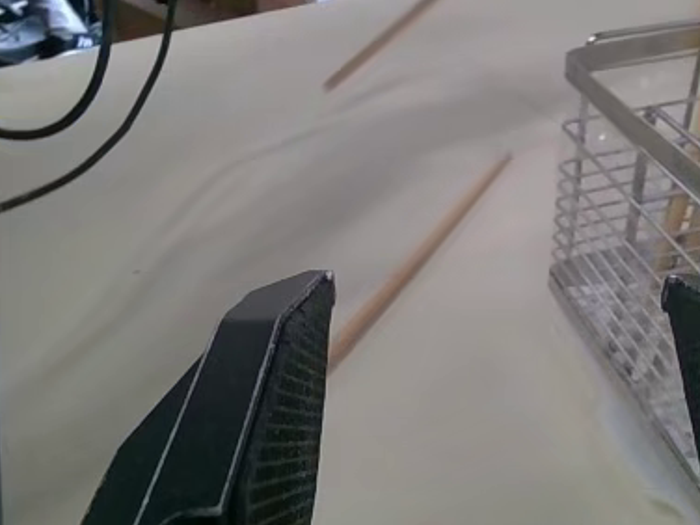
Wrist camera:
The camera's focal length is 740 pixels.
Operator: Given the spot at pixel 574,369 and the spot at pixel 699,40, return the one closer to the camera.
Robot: The spot at pixel 699,40 is nearer the lens.
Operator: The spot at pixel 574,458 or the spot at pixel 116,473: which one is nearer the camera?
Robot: Closer: the spot at pixel 116,473
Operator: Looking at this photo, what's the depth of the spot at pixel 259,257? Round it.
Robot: The depth is 17 inches.
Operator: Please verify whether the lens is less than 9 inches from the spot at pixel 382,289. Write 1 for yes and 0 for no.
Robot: 0
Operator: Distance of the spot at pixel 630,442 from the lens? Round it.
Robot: Somewhere near 12 inches.
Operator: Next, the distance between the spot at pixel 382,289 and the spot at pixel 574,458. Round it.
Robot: My estimate is 6 inches.
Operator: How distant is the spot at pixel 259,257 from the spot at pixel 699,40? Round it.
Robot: Straight line: 10 inches.
